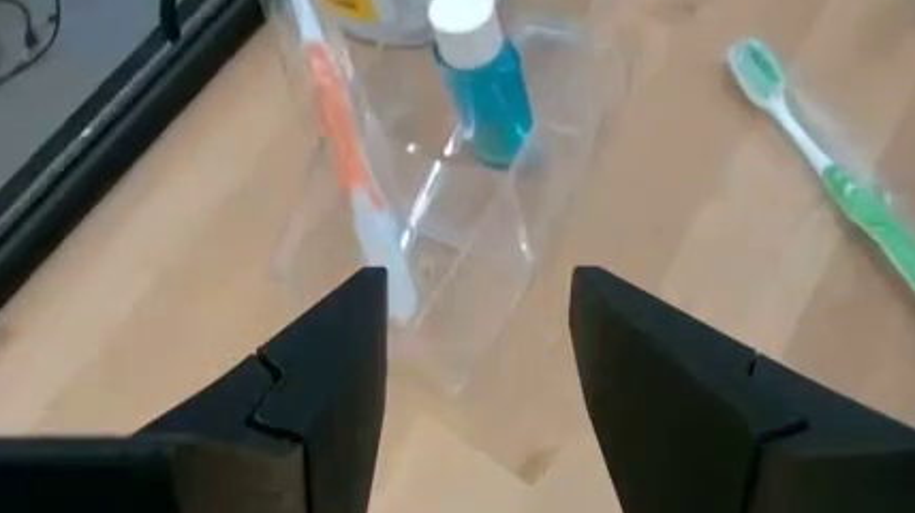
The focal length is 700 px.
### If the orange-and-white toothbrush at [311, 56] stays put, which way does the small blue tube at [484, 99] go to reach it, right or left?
left

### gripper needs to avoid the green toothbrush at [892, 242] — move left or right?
left

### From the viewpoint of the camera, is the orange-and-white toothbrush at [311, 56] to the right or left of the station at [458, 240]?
left

